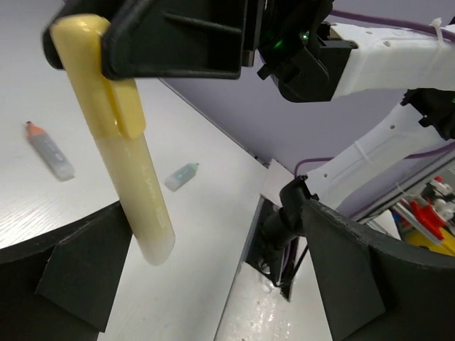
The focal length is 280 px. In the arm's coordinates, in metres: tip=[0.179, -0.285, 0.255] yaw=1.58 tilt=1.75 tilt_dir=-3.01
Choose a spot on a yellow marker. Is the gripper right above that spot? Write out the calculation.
Yellow marker: pixel (131, 178)
Going straight down, the gripper lands: below the picture
Error right in the picture ~ -0.047 m
Error up in the picture ~ -0.015 m (as if seen from straight overhead; perspective puts the point's pixel above the landing spot)
Picture right, in the arm's axes = (cos(yaw), sin(yaw)) = (cos(1.58), sin(1.58)) = (-0.009, 1.000)
Picture up, in the arm's axes = (-sin(yaw), cos(yaw)) = (-1.000, -0.009)
Move = error right * picture right + error up * picture up = -0.047 * (-0.009, 1.000) + (-0.015) * (-1.000, -0.009) = (0.015, -0.047) m
Goal = tip + move = (0.179, -0.285) + (0.015, -0.047) = (0.194, -0.332) m
Length of the move = sqrt(0.015**2 + (-0.047)**2) = 0.049 m
Lined up (within 0.02 m)? 0.049 >= 0.02, so no
